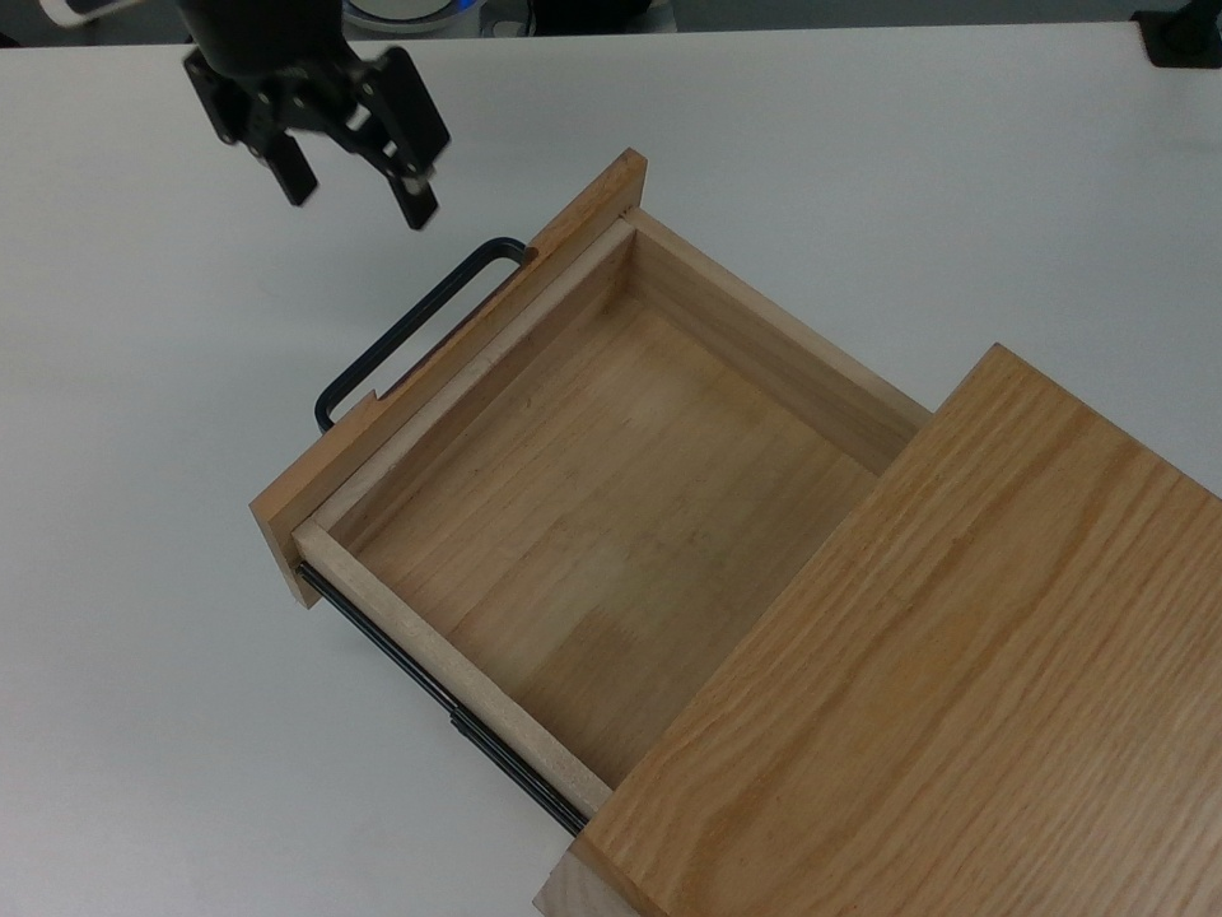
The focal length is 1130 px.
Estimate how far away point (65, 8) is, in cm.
50.9
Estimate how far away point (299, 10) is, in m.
0.536
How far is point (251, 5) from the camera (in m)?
0.523
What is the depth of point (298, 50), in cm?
54.5
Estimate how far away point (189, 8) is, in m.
0.529
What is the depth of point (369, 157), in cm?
59.7
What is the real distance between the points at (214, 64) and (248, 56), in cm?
2.5
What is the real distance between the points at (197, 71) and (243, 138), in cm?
5.1
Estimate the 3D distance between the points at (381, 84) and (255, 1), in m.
0.068
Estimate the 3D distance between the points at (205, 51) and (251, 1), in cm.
4.4
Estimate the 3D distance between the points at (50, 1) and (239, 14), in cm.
8.2
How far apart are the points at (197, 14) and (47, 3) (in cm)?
6.5
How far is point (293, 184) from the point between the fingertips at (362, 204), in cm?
4.6
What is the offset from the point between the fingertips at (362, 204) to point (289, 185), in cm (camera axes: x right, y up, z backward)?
-4.4, 1.3, -0.8
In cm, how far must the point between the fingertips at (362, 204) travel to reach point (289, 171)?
4.8
